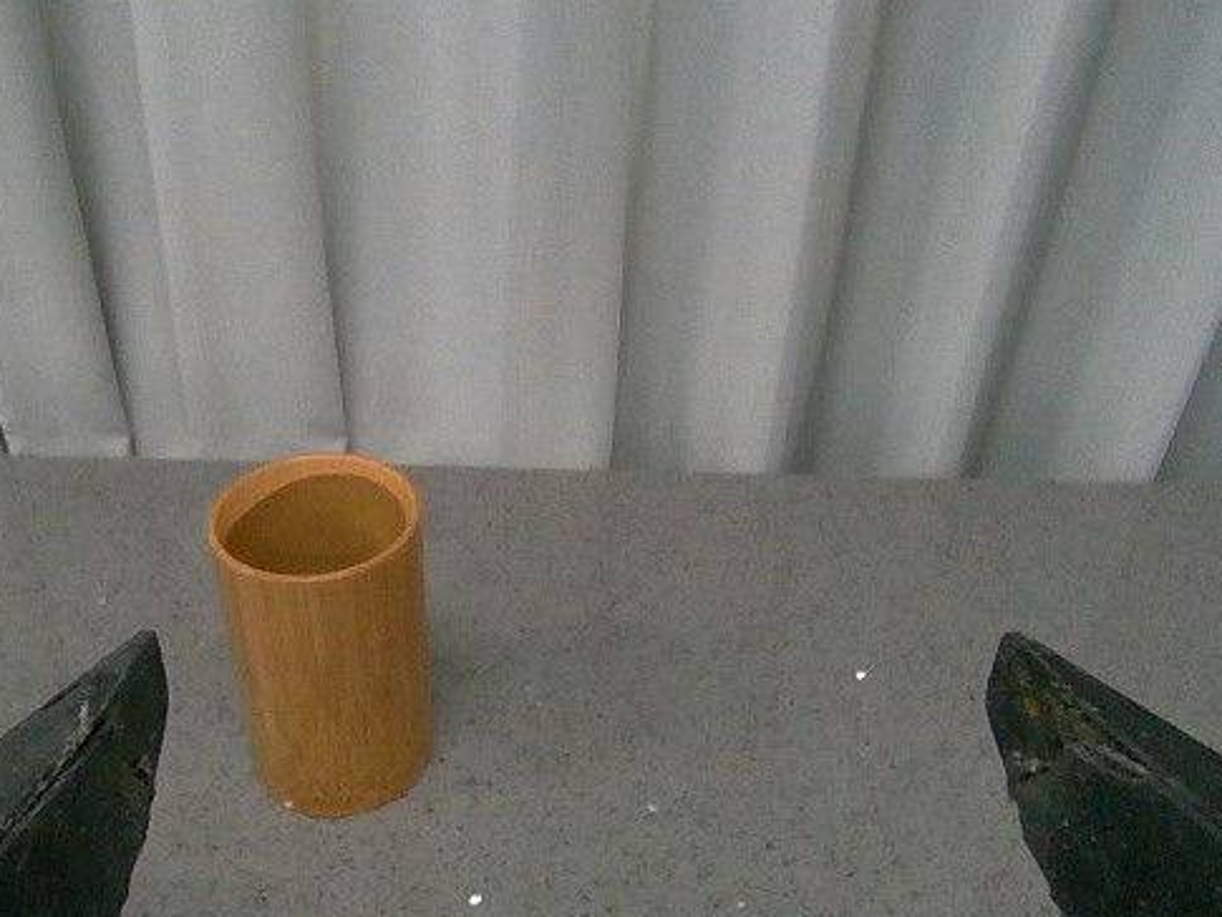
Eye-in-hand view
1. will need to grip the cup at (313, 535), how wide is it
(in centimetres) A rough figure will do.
8 cm
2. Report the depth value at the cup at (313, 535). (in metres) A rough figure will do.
0.43 m
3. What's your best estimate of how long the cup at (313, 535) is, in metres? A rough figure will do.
0.15 m
